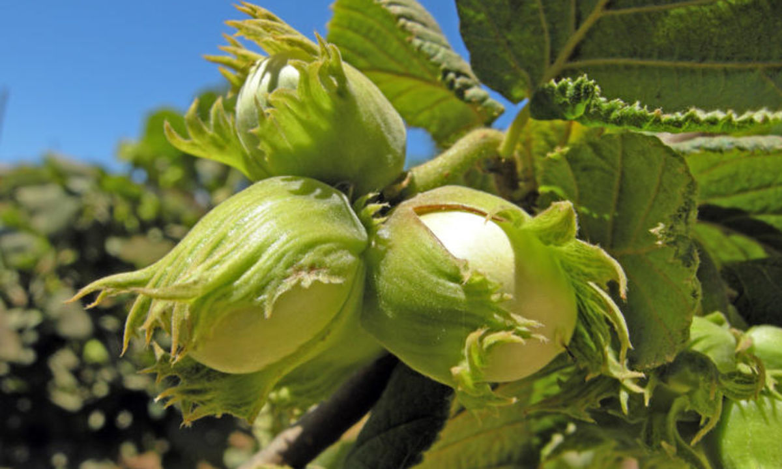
The true length of the green hazelnut cluster at 357,262, not its pixel size, is 0.059 m.
The small unripe nut at 319,121 is roughly 0.014 m across.
